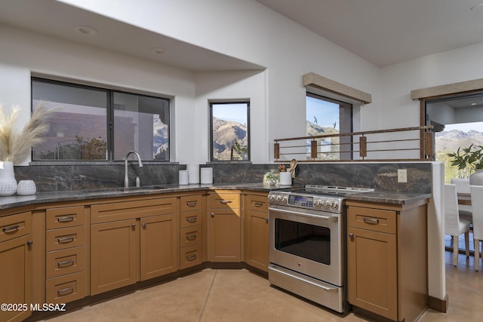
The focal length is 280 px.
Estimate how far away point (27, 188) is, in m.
2.297
